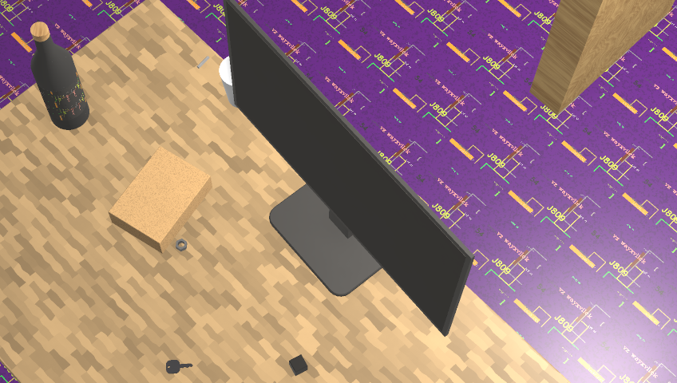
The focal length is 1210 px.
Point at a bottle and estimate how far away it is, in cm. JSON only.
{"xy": [57, 80], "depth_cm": 217.7}
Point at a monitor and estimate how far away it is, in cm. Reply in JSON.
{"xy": [342, 186], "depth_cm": 205.1}
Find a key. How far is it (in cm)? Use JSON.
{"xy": [175, 366], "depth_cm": 214.7}
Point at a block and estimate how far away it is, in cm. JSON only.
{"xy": [298, 365], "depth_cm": 213.2}
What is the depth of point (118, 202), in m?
2.226
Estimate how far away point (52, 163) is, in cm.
231.1
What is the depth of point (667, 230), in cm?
303.7
